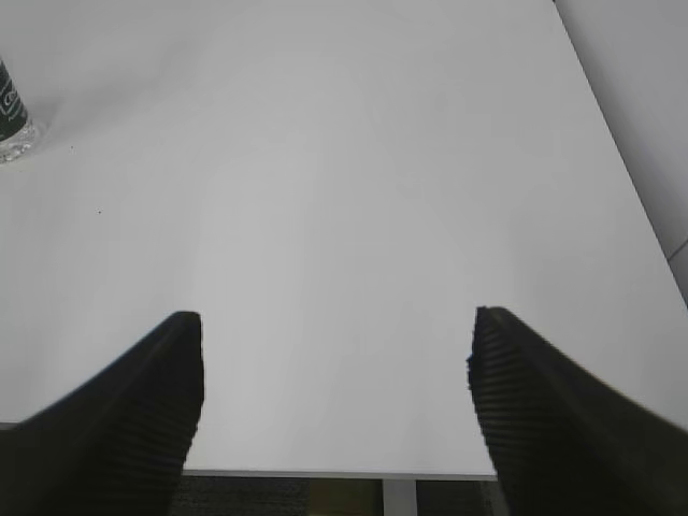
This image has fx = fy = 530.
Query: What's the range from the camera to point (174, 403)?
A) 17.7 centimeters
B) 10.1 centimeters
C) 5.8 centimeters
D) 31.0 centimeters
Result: B
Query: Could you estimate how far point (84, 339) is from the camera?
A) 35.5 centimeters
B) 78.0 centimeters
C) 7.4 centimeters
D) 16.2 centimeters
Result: A
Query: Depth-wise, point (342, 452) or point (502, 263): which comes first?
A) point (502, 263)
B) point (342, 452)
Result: B
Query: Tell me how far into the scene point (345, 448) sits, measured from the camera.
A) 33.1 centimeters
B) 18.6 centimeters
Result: A
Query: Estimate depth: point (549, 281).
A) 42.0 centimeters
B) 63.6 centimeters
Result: A
